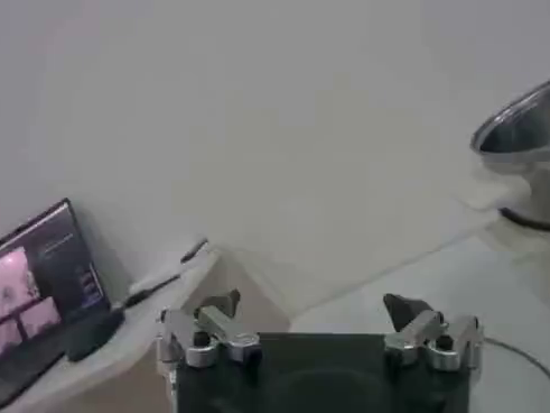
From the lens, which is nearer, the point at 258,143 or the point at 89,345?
the point at 89,345

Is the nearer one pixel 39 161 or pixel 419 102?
pixel 419 102

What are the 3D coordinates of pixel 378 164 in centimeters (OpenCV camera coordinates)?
(19.0, -7.7, 67.0)

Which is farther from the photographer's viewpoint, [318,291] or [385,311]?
[318,291]

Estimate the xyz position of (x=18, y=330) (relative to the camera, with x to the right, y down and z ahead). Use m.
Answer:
(-0.577, 0.279, 0.859)

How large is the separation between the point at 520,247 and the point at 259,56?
518 mm

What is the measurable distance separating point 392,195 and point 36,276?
784 millimetres

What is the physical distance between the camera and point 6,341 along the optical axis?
87.2 centimetres

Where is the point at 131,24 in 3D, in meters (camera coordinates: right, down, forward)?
(-0.263, -0.335, 0.692)

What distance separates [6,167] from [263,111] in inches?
23.22

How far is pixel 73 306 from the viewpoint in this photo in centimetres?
80.9

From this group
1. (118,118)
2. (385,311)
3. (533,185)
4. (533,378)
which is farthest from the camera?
(118,118)

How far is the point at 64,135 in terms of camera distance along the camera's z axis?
78.3cm

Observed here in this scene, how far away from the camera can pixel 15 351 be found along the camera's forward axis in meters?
0.859

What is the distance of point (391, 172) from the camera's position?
0.668 meters

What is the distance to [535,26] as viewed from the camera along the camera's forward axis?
0.553 m

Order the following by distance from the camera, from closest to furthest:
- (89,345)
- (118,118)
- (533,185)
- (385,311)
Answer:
(533,185), (89,345), (385,311), (118,118)

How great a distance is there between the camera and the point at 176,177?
758 millimetres

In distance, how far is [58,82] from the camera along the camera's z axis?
754 mm

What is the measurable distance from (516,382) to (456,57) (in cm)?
48.6

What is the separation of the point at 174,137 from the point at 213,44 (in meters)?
0.190

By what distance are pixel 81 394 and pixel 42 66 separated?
61.5 cm

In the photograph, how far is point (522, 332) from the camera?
16.21 inches
